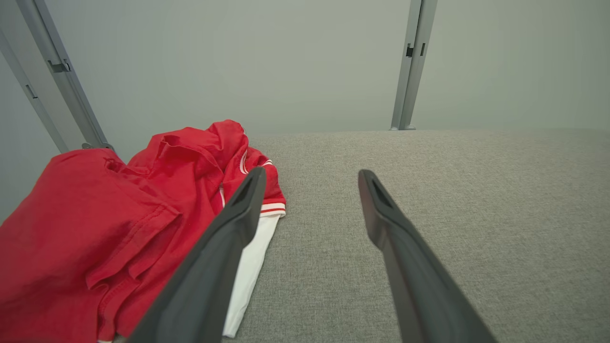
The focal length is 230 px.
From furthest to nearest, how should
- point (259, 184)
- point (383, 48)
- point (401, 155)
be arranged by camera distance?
point (383, 48) → point (401, 155) → point (259, 184)

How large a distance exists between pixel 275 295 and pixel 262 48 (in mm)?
530

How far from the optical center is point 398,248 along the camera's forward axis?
0.073 m

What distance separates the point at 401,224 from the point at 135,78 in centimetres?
64.6

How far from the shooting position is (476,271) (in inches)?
7.47

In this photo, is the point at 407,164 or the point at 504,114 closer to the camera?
the point at 407,164

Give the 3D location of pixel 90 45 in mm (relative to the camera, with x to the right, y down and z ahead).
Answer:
(-449, -252, 463)

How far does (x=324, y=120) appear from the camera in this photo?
0.686m

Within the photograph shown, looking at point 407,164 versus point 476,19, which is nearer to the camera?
point 407,164

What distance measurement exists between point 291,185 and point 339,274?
0.409ft

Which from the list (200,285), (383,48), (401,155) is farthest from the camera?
(383,48)

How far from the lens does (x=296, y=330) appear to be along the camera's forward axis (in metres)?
0.163

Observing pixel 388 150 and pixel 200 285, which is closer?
pixel 200 285

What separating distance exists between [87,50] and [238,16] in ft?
1.077

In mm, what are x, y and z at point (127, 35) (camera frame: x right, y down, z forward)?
(-370, -274, 470)

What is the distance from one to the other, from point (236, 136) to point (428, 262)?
11.02 inches

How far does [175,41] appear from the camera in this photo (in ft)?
1.629

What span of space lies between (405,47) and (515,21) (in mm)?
296

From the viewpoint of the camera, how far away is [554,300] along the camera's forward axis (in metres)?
0.165

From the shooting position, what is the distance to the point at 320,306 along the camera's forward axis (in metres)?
0.175

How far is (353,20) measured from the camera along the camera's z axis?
1.826 ft

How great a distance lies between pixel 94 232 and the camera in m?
0.158

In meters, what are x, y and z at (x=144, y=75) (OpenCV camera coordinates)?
(-0.365, -0.205, 0.519)
